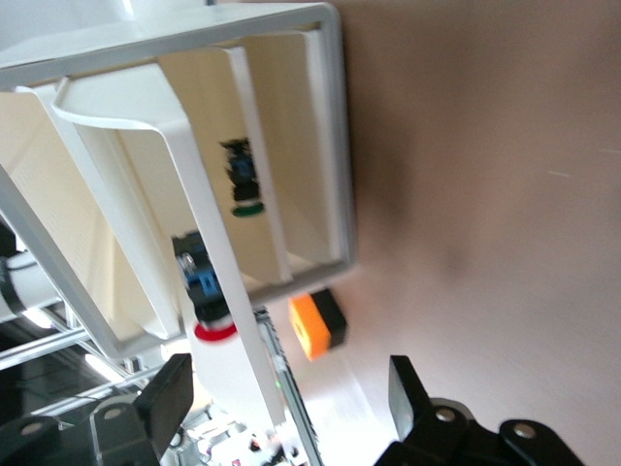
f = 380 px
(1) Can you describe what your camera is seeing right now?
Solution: I see a pale divided bin holding push-button-like parts, a small two-tone block on a smooth brownish surface beside it, and dark gripper fingers at the bottom edge.
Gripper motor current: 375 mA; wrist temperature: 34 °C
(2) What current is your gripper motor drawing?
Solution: My gripper motor is drawing 375 mA.
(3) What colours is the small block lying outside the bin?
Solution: Orange and black.
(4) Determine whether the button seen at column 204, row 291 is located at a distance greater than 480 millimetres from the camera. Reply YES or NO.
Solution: NO
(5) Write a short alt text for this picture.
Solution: A robot gripper's view of a divided bin with small electrical-looking parts and a block beside it.
